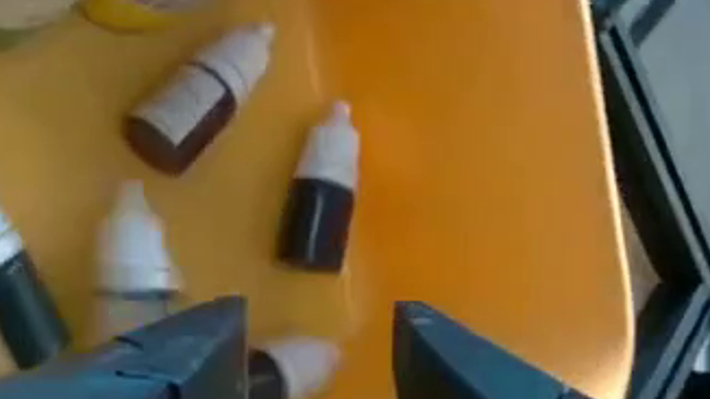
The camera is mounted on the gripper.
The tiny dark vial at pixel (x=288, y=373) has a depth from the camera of 18.3cm.
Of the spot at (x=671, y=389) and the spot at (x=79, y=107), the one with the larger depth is the spot at (x=671, y=389).
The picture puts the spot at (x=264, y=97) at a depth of 20.1cm.
